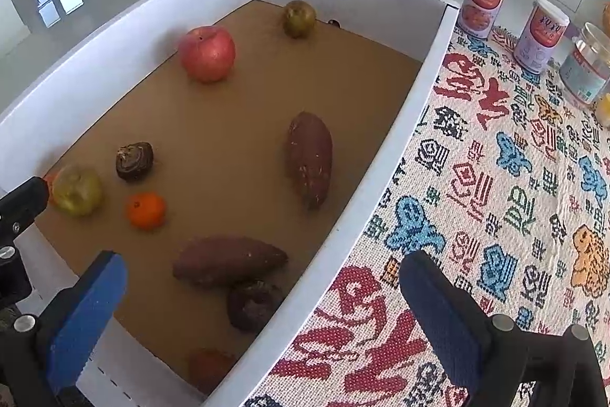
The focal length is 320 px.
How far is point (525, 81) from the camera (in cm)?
37.4
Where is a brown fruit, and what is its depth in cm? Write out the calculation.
Position in the image: (298, 15)
Edge pixels: (282, 19), (316, 19)
Size in pixels = 316 - 282 = 34 px
True size ~ 4.3 cm
Distance = focal length * true size / size in pixels = 320 * 4.3 / 34 = 40.5 cm
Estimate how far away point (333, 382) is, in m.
0.202
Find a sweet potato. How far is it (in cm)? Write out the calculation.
Position in the image: (223, 259)
Edge pixels: (173, 264), (287, 255)
Size in pixels = sqrt((287 - 173)**2 + (264 - 255)**2) = 114 px
True size ~ 8.8 cm
Distance = focal length * true size / size in pixels = 320 * 8.8 / 114 = 24.7 cm
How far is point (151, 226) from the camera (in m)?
0.263
